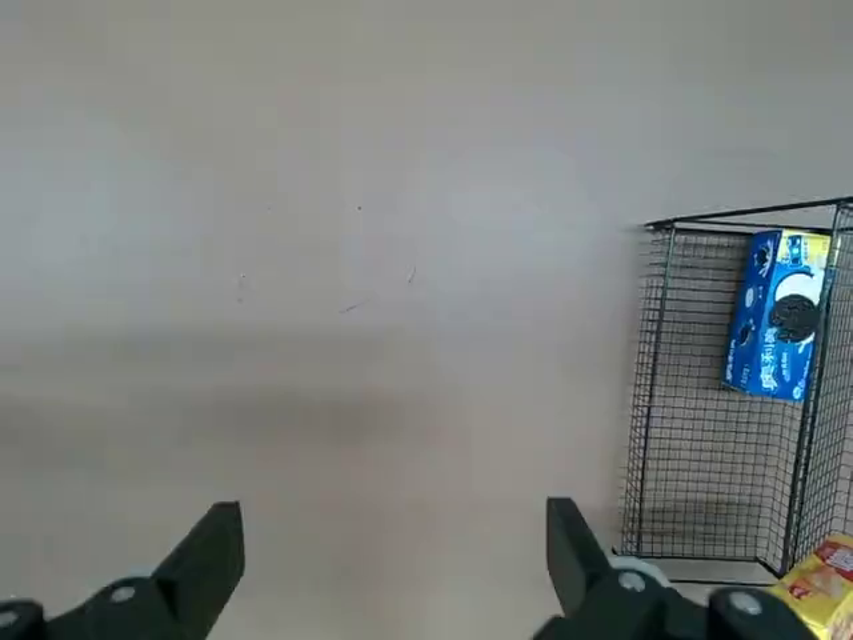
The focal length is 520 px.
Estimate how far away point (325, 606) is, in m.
0.63
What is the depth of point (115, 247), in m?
0.59
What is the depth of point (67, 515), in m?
0.62
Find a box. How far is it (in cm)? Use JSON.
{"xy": [777, 310], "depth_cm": 52.9}
